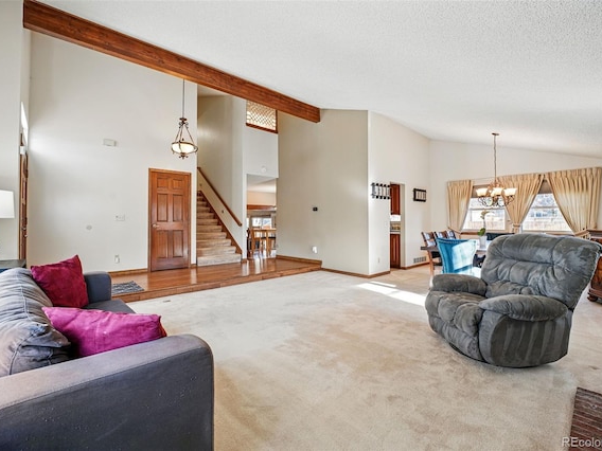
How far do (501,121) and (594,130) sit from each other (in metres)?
1.11

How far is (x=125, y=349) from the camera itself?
1105mm

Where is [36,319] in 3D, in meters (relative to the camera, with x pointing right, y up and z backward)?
(-0.97, -0.34, -1.09)

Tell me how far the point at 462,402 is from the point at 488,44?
2.87 m

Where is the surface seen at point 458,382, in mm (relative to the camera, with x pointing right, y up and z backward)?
(1117, -1121, -2205)

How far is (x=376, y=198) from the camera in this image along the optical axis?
6.38 meters

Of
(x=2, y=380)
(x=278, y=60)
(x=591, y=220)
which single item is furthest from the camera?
(x=591, y=220)

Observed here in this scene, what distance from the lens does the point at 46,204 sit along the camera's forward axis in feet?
16.2

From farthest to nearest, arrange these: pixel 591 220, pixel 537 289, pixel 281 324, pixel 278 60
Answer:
pixel 591 220 > pixel 278 60 > pixel 281 324 > pixel 537 289

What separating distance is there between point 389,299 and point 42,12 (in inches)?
220

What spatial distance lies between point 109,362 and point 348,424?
135 centimetres

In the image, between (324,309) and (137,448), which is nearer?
(137,448)

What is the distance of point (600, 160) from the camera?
6.16m

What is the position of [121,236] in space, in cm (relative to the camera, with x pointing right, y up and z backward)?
(-342, -21, -568)

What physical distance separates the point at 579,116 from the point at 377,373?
13.8ft

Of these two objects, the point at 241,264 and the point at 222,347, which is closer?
the point at 222,347

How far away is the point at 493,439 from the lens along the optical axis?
1.64 meters

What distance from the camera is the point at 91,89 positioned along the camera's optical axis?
5364 mm

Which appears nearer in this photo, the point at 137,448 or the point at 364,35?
the point at 137,448

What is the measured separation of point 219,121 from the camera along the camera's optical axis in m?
8.14

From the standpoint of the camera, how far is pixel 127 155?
575cm

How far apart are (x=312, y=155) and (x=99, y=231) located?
15.5ft

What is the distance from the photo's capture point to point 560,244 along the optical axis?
2.61 m
